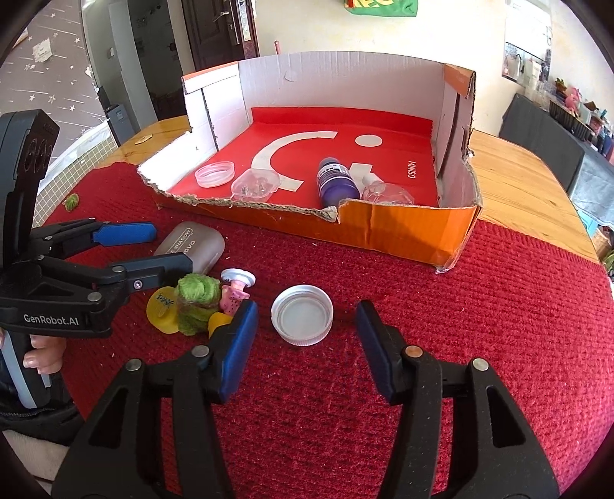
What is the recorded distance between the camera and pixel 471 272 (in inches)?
5.27

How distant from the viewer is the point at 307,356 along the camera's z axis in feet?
0.38

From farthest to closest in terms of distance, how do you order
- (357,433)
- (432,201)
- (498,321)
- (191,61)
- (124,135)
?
(124,135) > (191,61) > (432,201) > (498,321) > (357,433)

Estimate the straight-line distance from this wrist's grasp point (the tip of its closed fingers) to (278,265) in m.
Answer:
0.04

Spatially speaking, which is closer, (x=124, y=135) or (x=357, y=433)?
(x=357, y=433)

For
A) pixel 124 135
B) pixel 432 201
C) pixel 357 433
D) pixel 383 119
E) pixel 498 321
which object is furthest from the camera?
pixel 124 135

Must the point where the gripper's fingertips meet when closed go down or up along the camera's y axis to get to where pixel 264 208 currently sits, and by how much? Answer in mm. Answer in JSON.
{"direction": "up", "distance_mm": 55}

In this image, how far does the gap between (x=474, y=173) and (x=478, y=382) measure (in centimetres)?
12.4

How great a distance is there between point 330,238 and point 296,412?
10.7 cm

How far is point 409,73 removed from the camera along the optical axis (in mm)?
204

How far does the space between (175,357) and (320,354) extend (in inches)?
3.45

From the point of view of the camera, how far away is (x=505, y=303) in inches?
4.48

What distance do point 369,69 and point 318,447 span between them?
1.136ft

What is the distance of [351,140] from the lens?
0.859ft

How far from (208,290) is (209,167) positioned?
161mm

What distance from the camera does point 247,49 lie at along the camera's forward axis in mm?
703

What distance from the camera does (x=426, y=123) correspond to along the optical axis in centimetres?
23.9

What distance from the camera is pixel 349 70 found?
230 mm

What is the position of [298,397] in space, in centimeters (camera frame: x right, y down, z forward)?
(-0.4, 7.6, 10.1)

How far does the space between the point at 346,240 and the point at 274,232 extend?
0.06 metres

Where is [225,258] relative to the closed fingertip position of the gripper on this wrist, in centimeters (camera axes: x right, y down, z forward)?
(-5.9, -2.7, 3.4)

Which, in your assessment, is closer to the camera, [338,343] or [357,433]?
[357,433]

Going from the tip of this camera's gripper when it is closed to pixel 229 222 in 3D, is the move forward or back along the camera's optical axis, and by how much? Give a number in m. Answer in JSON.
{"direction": "forward", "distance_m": 0.058}

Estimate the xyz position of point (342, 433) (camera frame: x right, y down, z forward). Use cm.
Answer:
(1.7, 9.0, 8.6)

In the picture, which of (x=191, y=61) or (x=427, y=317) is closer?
(x=427, y=317)

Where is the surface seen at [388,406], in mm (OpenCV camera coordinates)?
(41, 80, 92)

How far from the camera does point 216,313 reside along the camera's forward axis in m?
0.12
